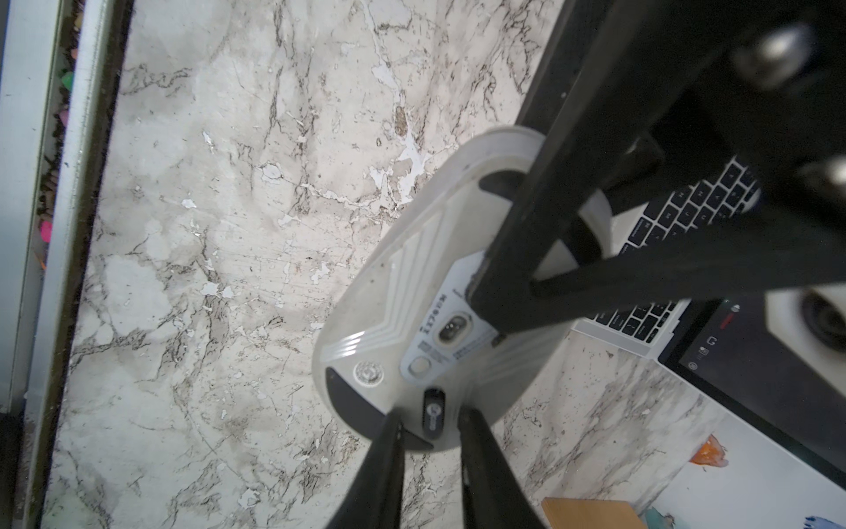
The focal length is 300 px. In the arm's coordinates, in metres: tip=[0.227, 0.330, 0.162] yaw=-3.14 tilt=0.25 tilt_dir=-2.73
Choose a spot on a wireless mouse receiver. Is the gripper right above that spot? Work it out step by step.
Wireless mouse receiver: at (433, 412)
Spot straight below the gripper: (427, 431)
Offset right in the picture ≈ 0.002 m
Offset up in the picture ≈ 0.010 m
Picture right, in the arm's axes = (cos(yaw), sin(yaw)) = (cos(-3.14), sin(-3.14)) = (-1.000, -0.002)
Picture up, in the arm's axes = (-sin(yaw), cos(yaw)) = (0.002, -1.000)
Move = offset right × picture right + offset up × picture up = 0.002 × (-1.000, -0.002) + 0.010 × (0.002, -1.000) = (-0.002, -0.010) m
Target = tip + move = (0.227, 0.330) + (-0.002, -0.010) = (0.225, 0.320) m
Distance to move = √((-0.002)² + (-0.010)²) = 0.010 m
Lined up (within 0.02 m)? 0.010 < 0.02, so yes
